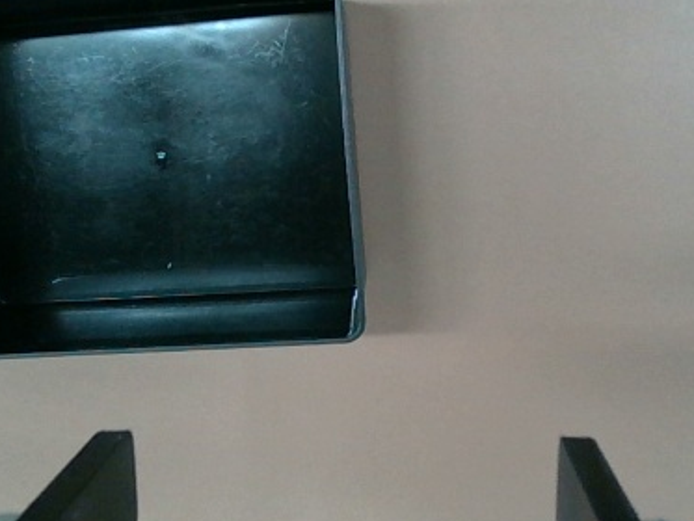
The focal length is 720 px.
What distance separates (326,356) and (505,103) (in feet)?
0.81

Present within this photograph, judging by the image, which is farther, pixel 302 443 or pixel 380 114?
pixel 302 443

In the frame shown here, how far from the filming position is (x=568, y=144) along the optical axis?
1.741 feet

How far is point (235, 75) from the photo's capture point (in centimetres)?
55.0

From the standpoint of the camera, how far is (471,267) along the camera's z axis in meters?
0.56

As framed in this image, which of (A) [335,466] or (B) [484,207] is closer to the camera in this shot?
(B) [484,207]

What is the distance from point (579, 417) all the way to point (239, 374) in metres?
0.28

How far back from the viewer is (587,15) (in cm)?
50.8

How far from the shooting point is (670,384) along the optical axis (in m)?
0.56

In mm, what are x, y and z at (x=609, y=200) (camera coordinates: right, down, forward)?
(201, -46, 537)

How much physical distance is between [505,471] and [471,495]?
0.04m

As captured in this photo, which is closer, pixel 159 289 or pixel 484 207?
pixel 484 207

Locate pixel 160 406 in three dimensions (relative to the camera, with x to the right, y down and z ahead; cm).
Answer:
(-15.3, 11.9, 62.1)

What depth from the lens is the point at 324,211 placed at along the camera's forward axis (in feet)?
1.85

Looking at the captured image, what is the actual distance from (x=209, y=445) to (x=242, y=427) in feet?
0.11

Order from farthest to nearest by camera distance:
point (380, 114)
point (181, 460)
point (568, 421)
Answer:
point (181, 460), point (568, 421), point (380, 114)

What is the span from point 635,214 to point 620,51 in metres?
0.12

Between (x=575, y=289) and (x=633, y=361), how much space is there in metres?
0.07

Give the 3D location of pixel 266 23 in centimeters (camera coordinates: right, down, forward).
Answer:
(-6.1, -18.0, 53.7)

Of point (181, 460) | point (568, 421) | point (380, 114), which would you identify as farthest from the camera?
point (181, 460)

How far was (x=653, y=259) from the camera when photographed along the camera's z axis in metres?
0.54

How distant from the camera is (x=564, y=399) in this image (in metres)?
0.58

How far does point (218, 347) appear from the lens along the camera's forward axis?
1.622 ft
